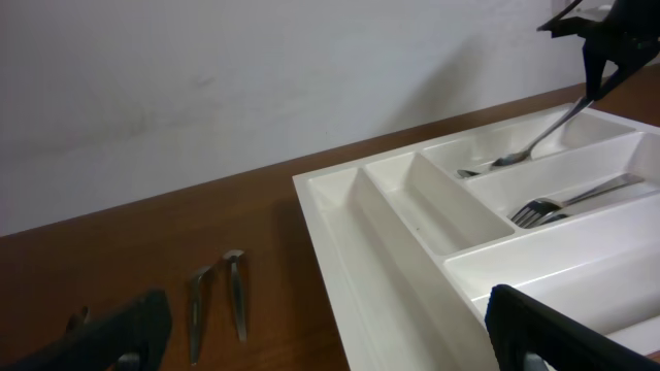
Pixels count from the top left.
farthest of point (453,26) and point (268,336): point (453,26)
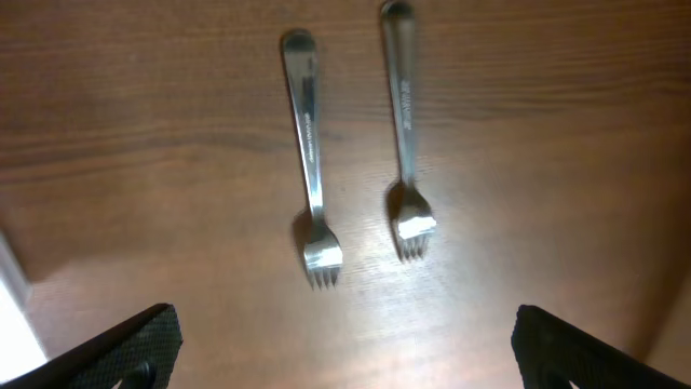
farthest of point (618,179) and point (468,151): point (618,179)
